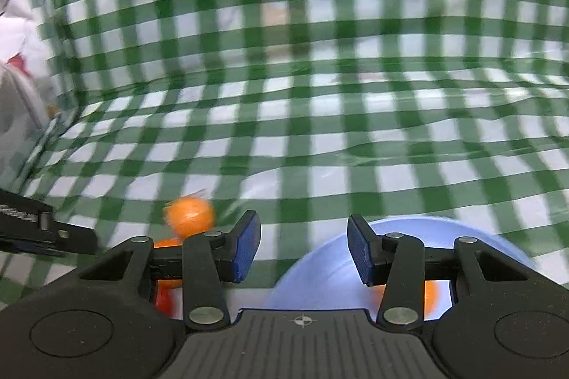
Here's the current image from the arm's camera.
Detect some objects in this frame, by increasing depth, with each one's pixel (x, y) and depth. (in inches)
1. blue plate: [327, 277], 8.4 in
2. orange ball: [188, 216], 9.6 in

